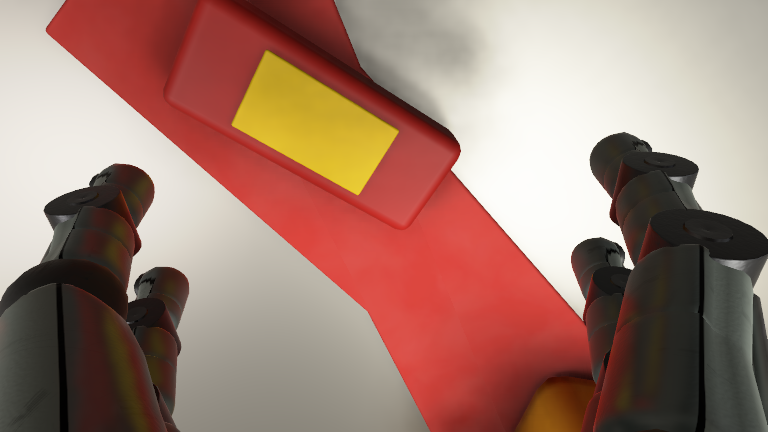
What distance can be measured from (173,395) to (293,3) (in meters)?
0.151

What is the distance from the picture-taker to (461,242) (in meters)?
0.225

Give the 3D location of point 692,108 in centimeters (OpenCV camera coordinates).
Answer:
(14.9, -5.2, 20.2)

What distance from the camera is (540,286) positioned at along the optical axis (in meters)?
0.238

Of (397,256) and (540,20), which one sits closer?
(540,20)

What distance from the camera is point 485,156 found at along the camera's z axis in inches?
8.29

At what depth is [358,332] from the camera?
0.257m

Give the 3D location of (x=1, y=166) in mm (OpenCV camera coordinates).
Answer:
(-190, -25, 208)

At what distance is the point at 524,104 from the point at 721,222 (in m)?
0.136

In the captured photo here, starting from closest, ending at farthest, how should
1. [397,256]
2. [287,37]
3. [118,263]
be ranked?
[118,263], [287,37], [397,256]

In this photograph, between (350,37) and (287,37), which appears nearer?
(287,37)

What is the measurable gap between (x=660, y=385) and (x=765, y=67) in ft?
0.740

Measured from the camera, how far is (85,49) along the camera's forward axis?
0.591 feet

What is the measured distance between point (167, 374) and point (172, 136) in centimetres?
12.8

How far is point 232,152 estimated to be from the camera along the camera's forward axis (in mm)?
201

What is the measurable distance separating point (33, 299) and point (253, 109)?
4.55 inches

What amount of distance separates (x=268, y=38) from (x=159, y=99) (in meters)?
0.068

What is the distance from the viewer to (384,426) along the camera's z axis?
29.4 centimetres

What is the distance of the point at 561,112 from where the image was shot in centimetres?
20.2

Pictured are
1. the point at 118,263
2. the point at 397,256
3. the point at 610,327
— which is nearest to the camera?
the point at 118,263

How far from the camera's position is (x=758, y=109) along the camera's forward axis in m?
0.203

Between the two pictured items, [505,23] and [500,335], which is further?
[500,335]

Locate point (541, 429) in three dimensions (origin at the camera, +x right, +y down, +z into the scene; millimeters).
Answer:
(94, 128, 251)
